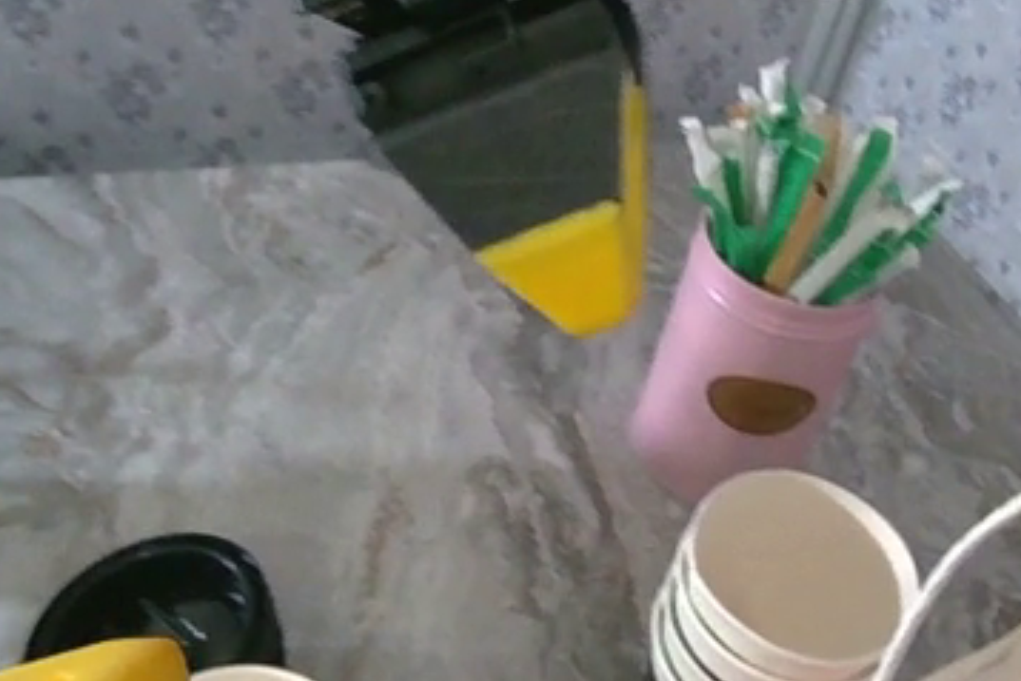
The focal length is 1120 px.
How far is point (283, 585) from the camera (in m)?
0.534
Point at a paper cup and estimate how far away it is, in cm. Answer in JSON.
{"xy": [802, 579], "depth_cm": 46.1}
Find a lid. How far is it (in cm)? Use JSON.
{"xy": [195, 591], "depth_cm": 44.9}
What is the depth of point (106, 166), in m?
0.795
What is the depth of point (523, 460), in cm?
63.2
